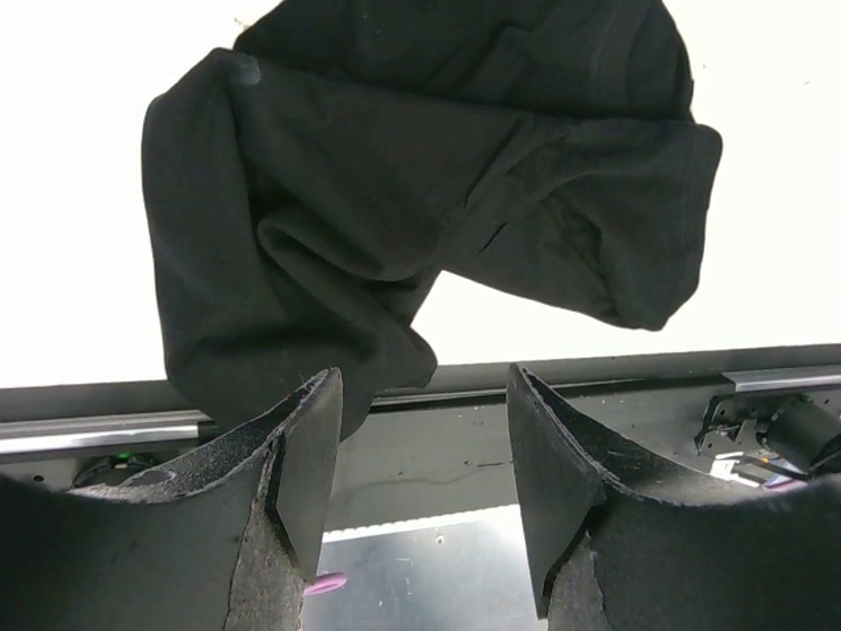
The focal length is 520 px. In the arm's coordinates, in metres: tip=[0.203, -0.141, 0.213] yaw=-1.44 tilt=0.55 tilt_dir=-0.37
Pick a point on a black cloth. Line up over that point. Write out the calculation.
Black cloth: pixel (375, 145)
Spot straight below the gripper: (348, 249)
Offset right in the image ≈ 0.021 m
Offset up in the image ≈ 0.053 m
Image right, in the arm's axes = (cos(yaw), sin(yaw)) = (cos(-1.44), sin(-1.44)) = (0.130, -0.991)
Image up, in the arm's axes = (-sin(yaw), cos(yaw)) = (0.991, 0.130)
Move = offset right * image right + offset up * image up = 0.021 * (0.130, -0.991) + 0.053 * (0.991, 0.130) = (0.055, -0.014) m
Goal = tip + move = (0.203, -0.141) + (0.055, -0.014) = (0.258, -0.155) m
Length of the move = sqrt(0.055^2 + (-0.014)^2) = 0.057 m
Lined up to begin with (within 0.02 m)? 0.057 >= 0.02, so no
